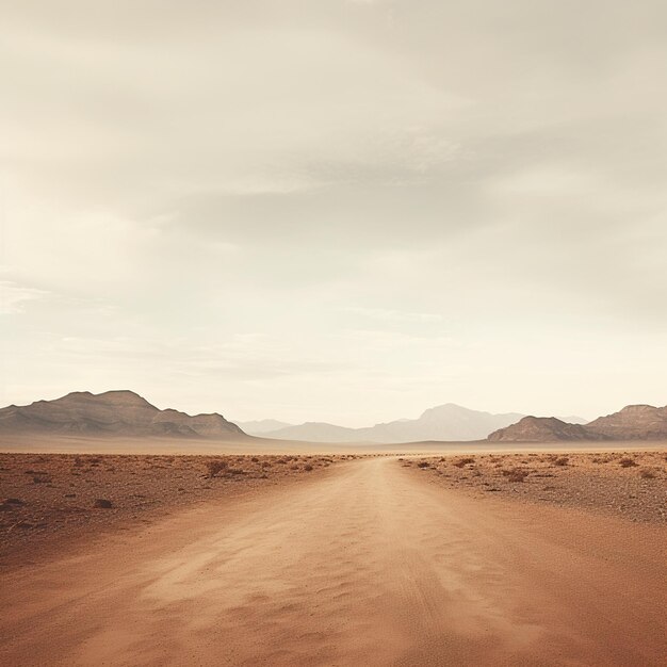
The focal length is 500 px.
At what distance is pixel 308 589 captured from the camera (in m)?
6.70

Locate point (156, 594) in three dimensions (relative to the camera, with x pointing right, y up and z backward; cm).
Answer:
(-238, -349, -671)

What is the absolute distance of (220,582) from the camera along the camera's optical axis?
7133mm

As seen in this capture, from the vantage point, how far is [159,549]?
983 centimetres

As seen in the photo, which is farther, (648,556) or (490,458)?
(490,458)

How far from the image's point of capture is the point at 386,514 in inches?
522

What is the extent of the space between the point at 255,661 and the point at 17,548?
7.79 m

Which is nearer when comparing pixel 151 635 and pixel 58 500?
pixel 151 635

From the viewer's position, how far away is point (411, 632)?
17.1ft

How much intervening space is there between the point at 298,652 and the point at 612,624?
3369 millimetres

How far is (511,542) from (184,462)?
39180mm

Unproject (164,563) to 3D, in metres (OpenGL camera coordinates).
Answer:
(-2.89, -3.93, -8.56)

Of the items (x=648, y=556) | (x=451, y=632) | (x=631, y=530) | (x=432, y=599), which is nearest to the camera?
(x=451, y=632)

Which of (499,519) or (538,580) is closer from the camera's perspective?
(538,580)

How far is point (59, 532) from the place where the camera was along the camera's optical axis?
38.0 ft

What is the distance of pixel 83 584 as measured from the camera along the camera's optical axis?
7496 mm

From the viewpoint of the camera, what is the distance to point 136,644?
201 inches

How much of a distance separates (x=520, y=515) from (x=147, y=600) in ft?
32.1

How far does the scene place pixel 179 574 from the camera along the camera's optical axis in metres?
7.65

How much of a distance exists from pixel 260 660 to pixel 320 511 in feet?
31.5

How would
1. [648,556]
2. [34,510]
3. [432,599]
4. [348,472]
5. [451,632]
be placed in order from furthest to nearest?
[348,472], [34,510], [648,556], [432,599], [451,632]

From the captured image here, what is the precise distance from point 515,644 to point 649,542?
20.4 ft

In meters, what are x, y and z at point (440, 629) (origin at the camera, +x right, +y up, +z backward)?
(1.13, -3.12, -5.28)
